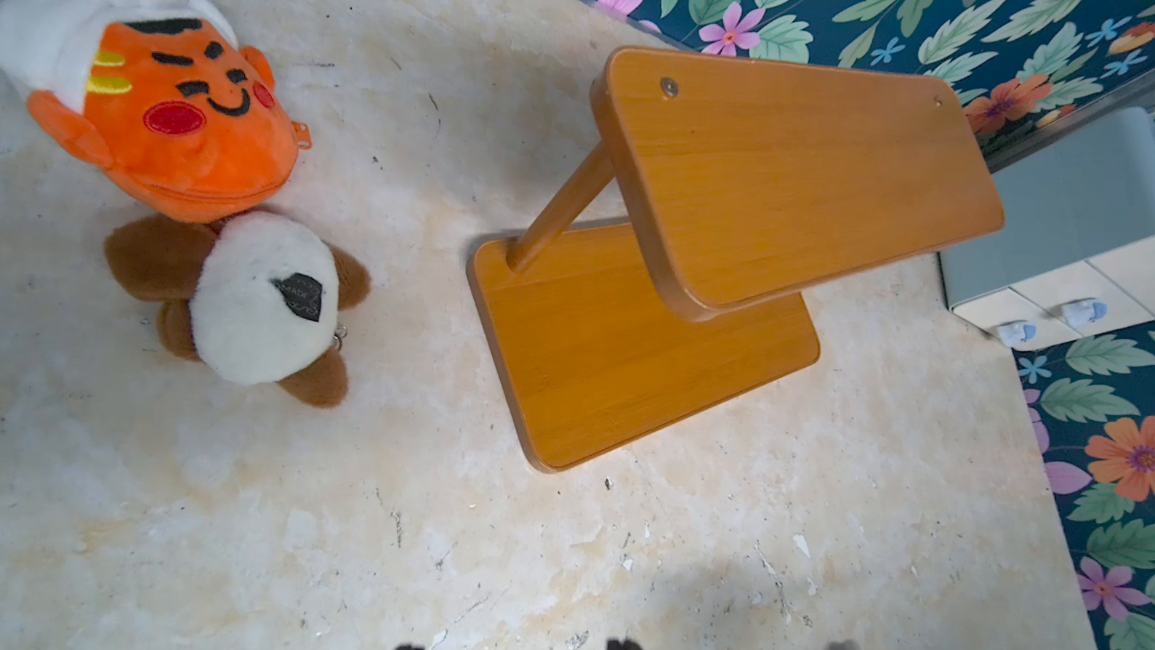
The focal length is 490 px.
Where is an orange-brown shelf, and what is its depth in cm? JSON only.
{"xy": [794, 178], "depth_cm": 20.5}
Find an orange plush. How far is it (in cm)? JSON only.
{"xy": [174, 117], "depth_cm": 18.7}
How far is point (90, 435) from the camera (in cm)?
19.9
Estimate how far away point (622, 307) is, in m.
0.328
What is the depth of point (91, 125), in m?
0.180
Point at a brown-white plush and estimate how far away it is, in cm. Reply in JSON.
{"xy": [265, 305], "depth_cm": 20.7}
